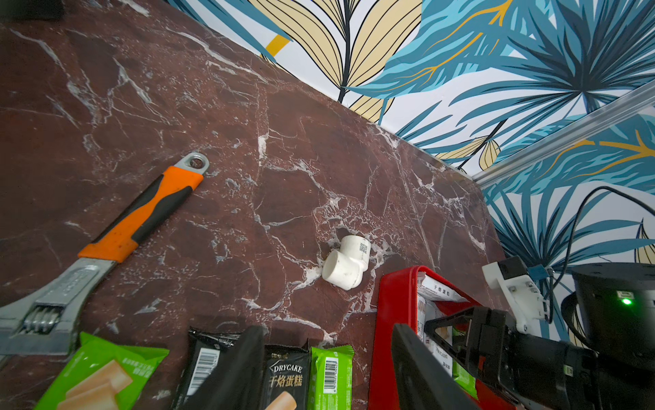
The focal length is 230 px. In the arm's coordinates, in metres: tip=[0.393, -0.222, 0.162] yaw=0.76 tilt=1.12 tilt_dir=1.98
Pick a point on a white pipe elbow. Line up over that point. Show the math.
White pipe elbow: at (346, 262)
Where the gripper would land: (230, 343)
Error right in the picture ≈ 0.100 m
Error up in the picture ≈ 0.073 m
Picture right, in the arm's axes = (cos(yaw), sin(yaw)) = (cos(0.76), sin(0.76)) = (0.725, 0.689)
Picture up, in the arm's axes = (-sin(yaw), cos(yaw)) = (-0.689, 0.725)
Move = error right * picture right + error up * picture up = 0.100 * (0.725, 0.689) + 0.073 * (-0.689, 0.725) = (0.022, 0.122) m
Target = tip + move = (0.393, -0.222) + (0.022, 0.122) = (0.415, -0.100) m
Length of the move = sqrt(0.022^2 + 0.122^2) = 0.124 m
Lined up to begin with (within 0.02 m)? 0.124 >= 0.02, so no
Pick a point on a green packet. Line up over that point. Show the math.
Green packet: at (331, 386)
Where the gripper would land: (230, 343)
Error right in the picture ≈ 0.093 m
Error up in the picture ≈ -0.032 m
Picture right, in the arm's axes = (cos(yaw), sin(yaw)) = (cos(0.76), sin(0.76)) = (0.725, 0.689)
Picture up, in the arm's axes = (-sin(yaw), cos(yaw)) = (-0.689, 0.725)
Move = error right * picture right + error up * picture up = 0.093 * (0.725, 0.689) + (-0.032) * (-0.689, 0.725) = (0.089, 0.041) m
Target = tip + move = (0.393, -0.222) + (0.089, 0.041) = (0.482, -0.181) m
Length of the move = sqrt(0.089^2 + 0.041^2) = 0.098 m
Lined up to begin with (within 0.02 m)? 0.098 >= 0.02, so no
